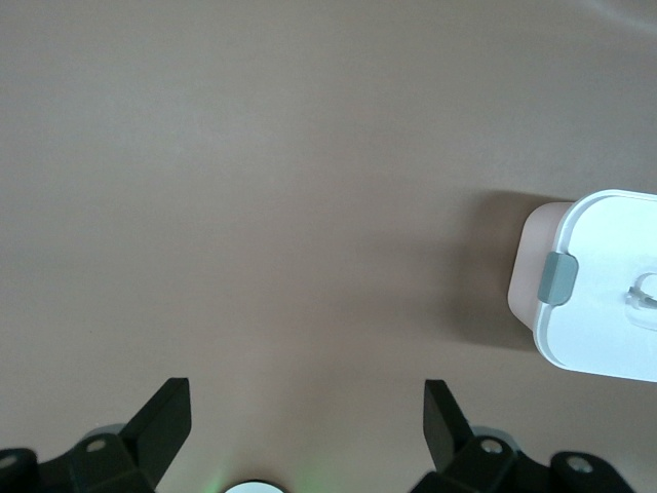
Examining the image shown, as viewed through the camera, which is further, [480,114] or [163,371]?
[163,371]

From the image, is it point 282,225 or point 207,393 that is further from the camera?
point 207,393

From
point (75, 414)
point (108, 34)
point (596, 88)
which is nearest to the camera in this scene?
point (108, 34)

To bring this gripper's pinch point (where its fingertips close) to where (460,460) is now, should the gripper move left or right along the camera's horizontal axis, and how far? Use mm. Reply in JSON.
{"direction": "right", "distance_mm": 43}

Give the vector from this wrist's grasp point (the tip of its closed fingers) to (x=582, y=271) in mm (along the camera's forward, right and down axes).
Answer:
(327, 322, -36)

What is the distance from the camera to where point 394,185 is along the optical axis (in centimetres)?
61.7

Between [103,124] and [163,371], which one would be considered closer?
[103,124]

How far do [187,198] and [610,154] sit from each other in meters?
0.67

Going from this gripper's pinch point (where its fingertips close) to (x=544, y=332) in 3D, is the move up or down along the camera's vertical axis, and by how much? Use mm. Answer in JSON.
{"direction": "down", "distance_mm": 42}

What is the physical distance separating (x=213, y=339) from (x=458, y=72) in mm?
565

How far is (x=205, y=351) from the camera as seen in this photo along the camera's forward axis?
65.0 centimetres

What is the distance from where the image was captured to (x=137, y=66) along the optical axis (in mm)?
571

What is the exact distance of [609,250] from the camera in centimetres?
48.9

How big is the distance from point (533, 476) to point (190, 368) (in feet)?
2.09

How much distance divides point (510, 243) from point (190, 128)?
530mm

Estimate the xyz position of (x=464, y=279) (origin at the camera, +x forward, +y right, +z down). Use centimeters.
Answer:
(64.8, 21.6, 4.7)

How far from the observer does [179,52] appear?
57.0cm

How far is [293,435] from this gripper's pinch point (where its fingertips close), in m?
0.58

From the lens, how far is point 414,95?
59.5 cm

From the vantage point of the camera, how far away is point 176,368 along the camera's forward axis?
2.142 ft

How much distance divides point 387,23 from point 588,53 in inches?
12.17

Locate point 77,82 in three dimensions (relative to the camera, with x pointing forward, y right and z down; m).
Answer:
(0.571, -0.368, -0.244)

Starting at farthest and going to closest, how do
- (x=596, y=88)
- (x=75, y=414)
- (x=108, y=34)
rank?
(x=75, y=414), (x=596, y=88), (x=108, y=34)

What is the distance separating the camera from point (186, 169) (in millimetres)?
599

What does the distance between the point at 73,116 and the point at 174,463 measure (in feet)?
1.92

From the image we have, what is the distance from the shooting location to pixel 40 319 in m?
0.63

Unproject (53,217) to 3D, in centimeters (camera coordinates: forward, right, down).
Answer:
(60.3, -42.5, -5.1)
